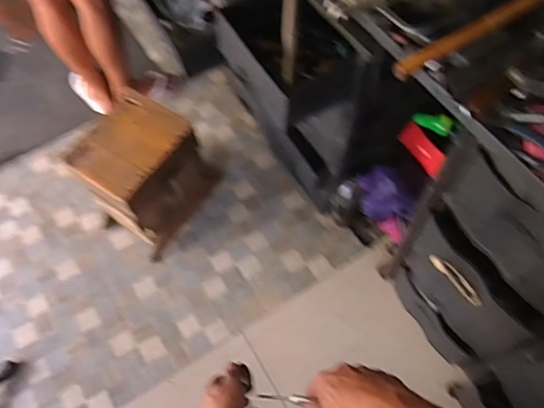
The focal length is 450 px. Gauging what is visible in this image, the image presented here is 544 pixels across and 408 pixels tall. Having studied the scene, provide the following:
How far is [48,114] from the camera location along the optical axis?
5.910 feet

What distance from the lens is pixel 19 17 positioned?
6.548ft

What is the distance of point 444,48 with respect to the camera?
2.414 feet

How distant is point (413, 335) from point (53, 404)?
1.09 meters

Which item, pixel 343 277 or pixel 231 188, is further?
pixel 231 188

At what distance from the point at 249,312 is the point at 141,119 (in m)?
0.68

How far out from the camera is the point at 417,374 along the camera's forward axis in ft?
4.44

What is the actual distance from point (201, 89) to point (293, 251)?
2.729ft

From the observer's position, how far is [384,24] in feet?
2.65

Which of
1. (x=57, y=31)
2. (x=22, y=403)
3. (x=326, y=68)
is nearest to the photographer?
(x=326, y=68)

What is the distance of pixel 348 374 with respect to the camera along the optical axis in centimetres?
51.8

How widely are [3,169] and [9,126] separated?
0.595 ft

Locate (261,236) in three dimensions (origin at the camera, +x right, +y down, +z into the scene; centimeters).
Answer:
(-3.7, 11.2, 156.0)

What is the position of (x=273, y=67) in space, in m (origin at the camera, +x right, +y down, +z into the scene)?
(0.003, -0.307, 1.020)

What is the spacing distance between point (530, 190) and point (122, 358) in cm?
121.0

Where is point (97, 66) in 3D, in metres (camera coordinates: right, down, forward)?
(-0.623, -0.491, 1.621)

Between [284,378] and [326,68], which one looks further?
[284,378]

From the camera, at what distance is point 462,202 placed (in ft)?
2.88

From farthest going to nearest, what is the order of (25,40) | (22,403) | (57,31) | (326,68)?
1. (25,40)
2. (57,31)
3. (22,403)
4. (326,68)

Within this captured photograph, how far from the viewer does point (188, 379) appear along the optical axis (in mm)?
1349

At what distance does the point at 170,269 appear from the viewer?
1.53m

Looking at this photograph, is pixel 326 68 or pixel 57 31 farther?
pixel 57 31

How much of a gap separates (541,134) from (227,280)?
1051 millimetres
